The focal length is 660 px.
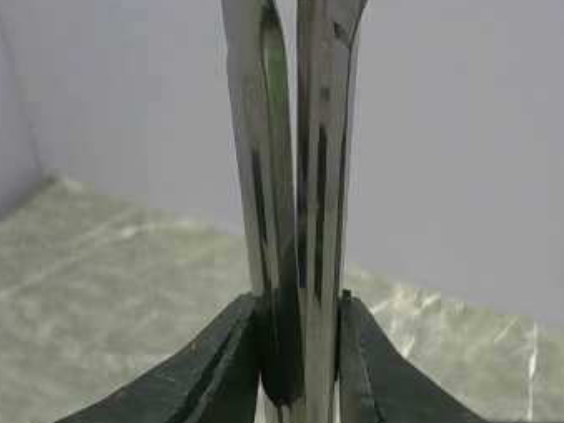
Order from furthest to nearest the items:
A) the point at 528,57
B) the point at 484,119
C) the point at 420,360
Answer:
1. the point at 420,360
2. the point at 484,119
3. the point at 528,57

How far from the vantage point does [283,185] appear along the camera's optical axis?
0.108 metres

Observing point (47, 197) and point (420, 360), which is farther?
point (47, 197)

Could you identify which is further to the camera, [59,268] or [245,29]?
[59,268]

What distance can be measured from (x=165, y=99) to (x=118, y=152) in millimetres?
105

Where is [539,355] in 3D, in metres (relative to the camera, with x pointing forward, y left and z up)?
(0.514, -0.209, -0.117)

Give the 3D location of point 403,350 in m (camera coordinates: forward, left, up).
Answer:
(0.528, -0.100, -0.114)

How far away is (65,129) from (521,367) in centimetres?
52.6

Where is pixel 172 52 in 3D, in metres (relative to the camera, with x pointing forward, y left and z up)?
(0.599, 0.098, 0.142)

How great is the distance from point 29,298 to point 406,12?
1.350ft

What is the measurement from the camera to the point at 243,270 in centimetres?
61.8

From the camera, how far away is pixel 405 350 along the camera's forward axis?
52.8cm

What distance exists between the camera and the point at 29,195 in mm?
775

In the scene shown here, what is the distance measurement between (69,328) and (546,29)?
446mm

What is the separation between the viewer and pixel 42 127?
749mm

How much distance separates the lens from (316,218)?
113 millimetres

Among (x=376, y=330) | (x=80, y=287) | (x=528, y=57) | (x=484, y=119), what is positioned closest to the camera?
(x=376, y=330)

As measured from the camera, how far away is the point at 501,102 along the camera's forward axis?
46.9 centimetres

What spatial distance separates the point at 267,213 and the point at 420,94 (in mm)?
413

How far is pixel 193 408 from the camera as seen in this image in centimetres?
8.5

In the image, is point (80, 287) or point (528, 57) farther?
point (80, 287)

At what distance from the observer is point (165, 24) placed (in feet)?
1.918

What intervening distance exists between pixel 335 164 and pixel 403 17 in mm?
393
